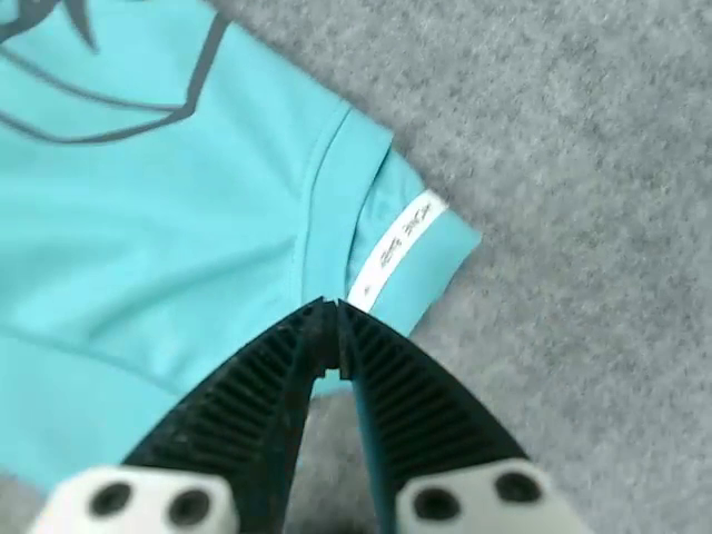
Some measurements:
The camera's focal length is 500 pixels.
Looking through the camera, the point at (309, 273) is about 20.6 cm away.
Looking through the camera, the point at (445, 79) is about 18.7 cm away.
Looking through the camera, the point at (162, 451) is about 8.5 cm away.
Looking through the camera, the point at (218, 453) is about 8.5 cm away.
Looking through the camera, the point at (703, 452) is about 26.5 cm away.
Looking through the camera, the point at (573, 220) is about 21.2 cm away.
